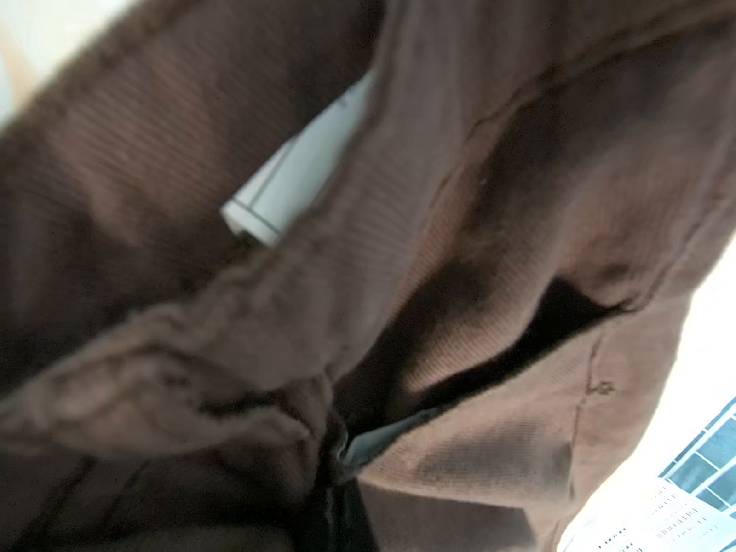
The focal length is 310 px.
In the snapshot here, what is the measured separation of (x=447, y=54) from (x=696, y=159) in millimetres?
69

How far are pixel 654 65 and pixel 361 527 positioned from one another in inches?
4.51

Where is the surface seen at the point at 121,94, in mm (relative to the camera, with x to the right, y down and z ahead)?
(-41, -28, 50)

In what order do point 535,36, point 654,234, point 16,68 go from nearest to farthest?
point 16,68, point 535,36, point 654,234

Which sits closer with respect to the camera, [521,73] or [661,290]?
[521,73]

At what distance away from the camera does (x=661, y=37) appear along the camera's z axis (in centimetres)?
7.8

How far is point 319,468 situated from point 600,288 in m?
0.099

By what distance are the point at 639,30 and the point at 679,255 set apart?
5.6 centimetres

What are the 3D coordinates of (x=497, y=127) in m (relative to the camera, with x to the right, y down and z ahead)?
(0.028, -0.031, 0.076)

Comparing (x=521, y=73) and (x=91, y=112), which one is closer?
(x=91, y=112)

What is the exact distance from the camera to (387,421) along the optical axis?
10.2cm

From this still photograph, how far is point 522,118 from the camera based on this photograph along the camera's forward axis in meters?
0.078

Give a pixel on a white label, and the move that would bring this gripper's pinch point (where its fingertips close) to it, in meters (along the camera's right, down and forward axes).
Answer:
[301, 176], offset (-0.004, -0.077, -0.024)

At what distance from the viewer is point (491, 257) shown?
86 mm

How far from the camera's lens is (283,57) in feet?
0.190

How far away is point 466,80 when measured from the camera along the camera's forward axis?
0.069 meters

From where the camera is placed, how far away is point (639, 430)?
0.152 m

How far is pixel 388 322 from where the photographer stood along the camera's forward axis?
0.093 m
